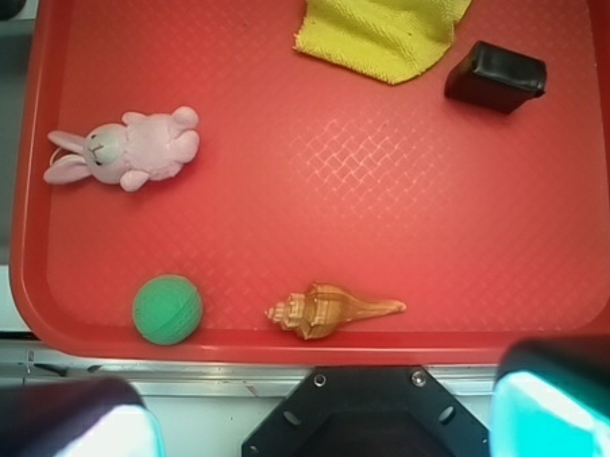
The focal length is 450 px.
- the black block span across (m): 0.056
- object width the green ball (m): 0.039
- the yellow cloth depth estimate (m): 0.292
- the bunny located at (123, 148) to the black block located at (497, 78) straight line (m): 0.227
